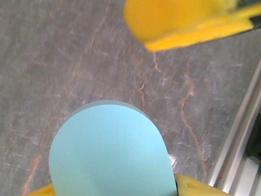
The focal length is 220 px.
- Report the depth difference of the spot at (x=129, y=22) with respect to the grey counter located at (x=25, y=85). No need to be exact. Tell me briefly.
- Just about -7 inches.
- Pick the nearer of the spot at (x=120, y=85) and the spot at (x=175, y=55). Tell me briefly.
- The spot at (x=120, y=85) is nearer.
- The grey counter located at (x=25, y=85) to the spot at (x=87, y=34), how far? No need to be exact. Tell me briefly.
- Roughly 4 inches in a straight line.
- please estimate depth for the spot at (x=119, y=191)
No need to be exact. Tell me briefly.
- About 3 inches.
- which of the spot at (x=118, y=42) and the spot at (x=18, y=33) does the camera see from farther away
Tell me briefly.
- My answer is the spot at (x=118, y=42).
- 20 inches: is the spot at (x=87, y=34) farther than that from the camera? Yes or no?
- no
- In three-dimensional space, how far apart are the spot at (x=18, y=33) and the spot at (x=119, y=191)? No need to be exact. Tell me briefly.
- Best guess: 11 inches.
